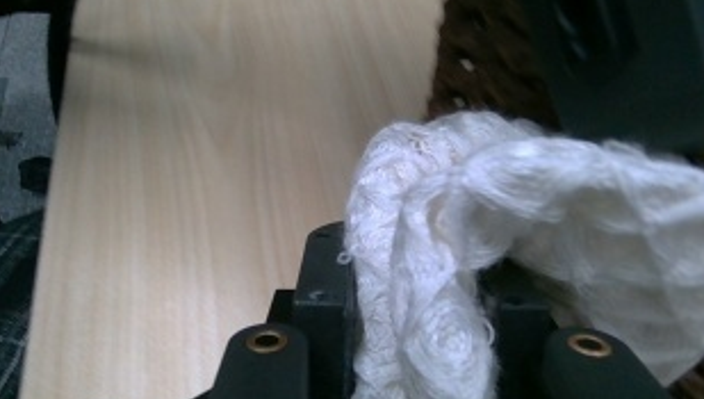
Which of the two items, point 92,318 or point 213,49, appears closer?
point 92,318

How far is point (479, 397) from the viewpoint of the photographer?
70 mm

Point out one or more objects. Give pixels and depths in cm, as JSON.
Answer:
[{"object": "white cloth", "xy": [506, 213], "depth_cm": 7.3}]

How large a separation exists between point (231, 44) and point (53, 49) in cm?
8.5

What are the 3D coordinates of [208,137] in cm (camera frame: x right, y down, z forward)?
(-6.0, -2.6, 20.9)

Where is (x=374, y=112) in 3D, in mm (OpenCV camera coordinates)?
(10, -38, 220)

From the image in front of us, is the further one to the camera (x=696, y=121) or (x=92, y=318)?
(x=92, y=318)

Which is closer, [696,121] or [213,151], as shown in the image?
[696,121]

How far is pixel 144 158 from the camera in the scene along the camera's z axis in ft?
0.662

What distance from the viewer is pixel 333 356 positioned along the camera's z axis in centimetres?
7.5

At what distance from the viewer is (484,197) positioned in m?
0.073

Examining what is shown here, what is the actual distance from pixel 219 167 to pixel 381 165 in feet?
0.410

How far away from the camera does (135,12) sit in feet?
0.857

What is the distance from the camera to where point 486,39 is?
4.40 inches

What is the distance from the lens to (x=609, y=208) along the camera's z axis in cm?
6.7

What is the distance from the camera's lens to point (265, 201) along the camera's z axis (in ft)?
0.622

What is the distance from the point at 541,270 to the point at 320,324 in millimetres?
37

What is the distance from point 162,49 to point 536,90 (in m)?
0.199
